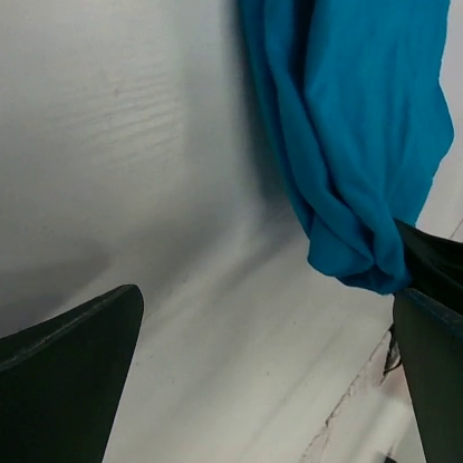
The off-center distance of the cloth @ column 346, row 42 from the gripper centerline is 3 centimetres to the right.
From the lens, the cloth is about 17 centimetres away.
